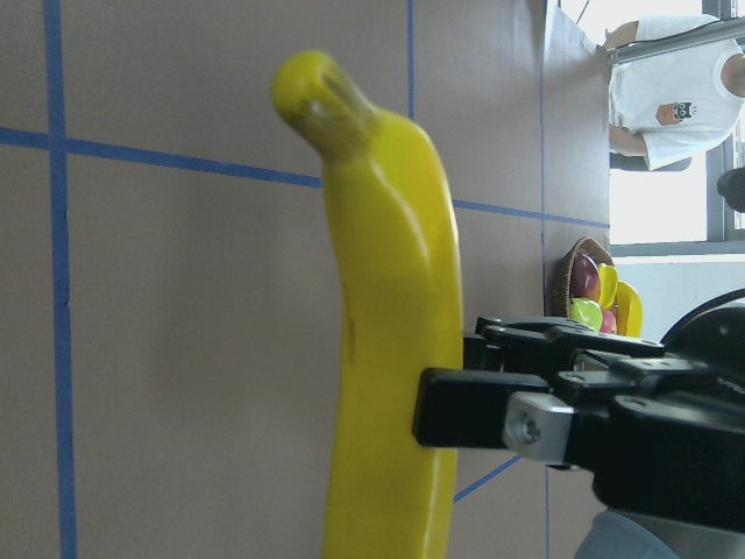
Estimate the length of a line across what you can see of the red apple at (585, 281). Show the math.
Physical size ≈ 7.5 cm
Edges: (585, 255), (585, 296)
Size in the image = 296 - 255 = 41 px
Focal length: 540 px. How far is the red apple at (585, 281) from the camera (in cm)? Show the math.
Distance = focal length * physical size / size in the image = 540 * 7.5 / 41 = 98.8 cm
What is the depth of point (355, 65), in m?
0.562
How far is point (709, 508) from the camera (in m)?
0.128
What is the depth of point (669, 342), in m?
0.206
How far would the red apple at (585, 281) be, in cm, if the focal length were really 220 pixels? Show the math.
Distance = focal length * physical size / size in the image = 220 * 7.5 / 41 = 40.2 cm
